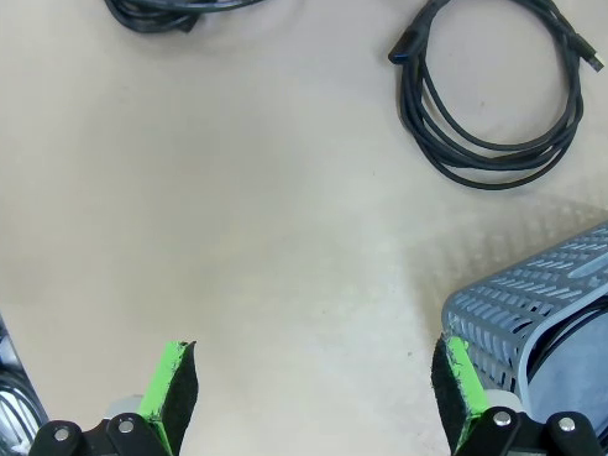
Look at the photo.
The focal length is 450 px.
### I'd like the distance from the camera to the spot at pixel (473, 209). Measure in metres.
0.304 metres, roughly.

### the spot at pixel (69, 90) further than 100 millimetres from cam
Yes

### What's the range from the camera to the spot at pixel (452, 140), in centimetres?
That's 30.0 centimetres.

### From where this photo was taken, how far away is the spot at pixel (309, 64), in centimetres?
29.1 centimetres, roughly.

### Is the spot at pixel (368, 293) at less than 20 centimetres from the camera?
No

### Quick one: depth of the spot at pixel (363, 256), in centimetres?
Close to 29.9 centimetres.

